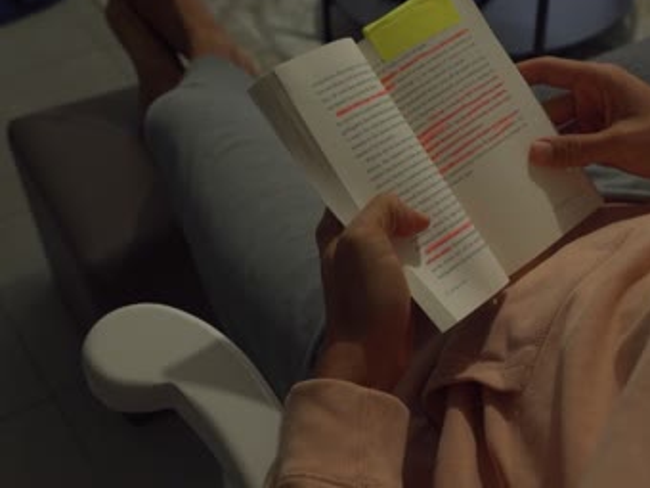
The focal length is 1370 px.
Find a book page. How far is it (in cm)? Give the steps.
Position in the image: (398, 171)
Edge pixels: (310, 52), (478, 305)
Apparent size = √((478 - 310)² + (305 - 52)²) = 304 px
True size ≈ 19.8 cm
Depth = focal length · true size / apparent size = 1370 · 19.8 / 304 = 89.2 cm
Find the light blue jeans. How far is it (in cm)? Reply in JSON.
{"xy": [268, 215], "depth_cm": 106.6}
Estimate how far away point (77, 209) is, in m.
1.287
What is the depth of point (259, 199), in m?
1.075
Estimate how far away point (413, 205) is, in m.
0.897
